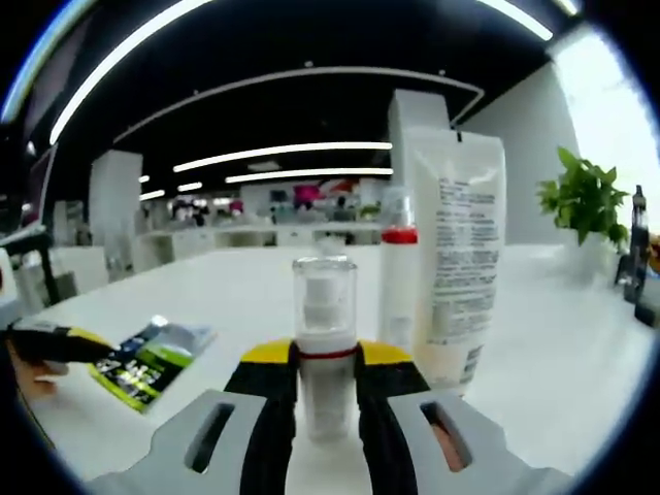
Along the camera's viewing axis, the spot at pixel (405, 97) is 219.2 cm out.
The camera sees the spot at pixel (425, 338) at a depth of 9.3 cm.
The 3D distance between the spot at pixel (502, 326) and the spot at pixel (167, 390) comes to 38.8 cm.
